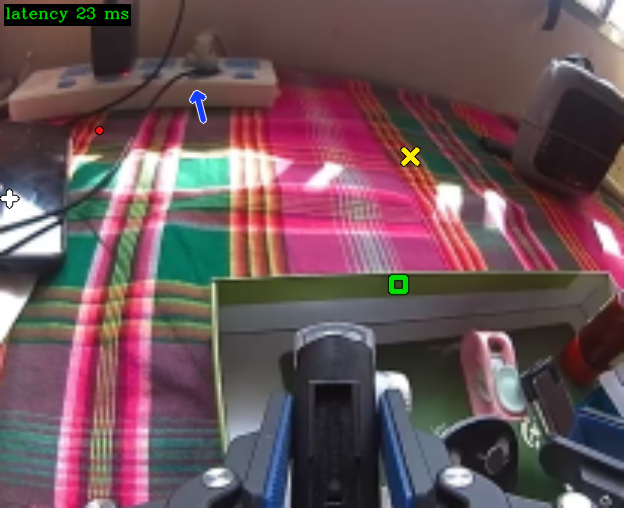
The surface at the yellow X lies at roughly 33 cm from the camera.
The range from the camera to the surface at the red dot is 28 cm.
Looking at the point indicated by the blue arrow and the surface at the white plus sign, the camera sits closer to the surface at the white plus sign.
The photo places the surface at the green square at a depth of 17 cm.
